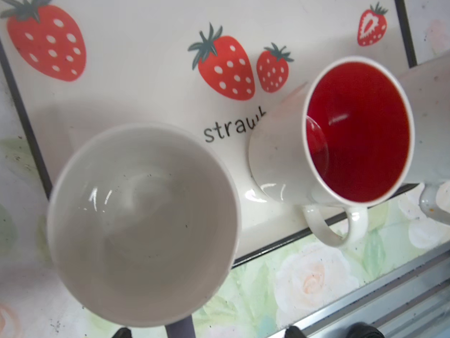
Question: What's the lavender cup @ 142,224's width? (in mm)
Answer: 86 mm

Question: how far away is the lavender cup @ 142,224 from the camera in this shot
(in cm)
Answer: 19.3 cm

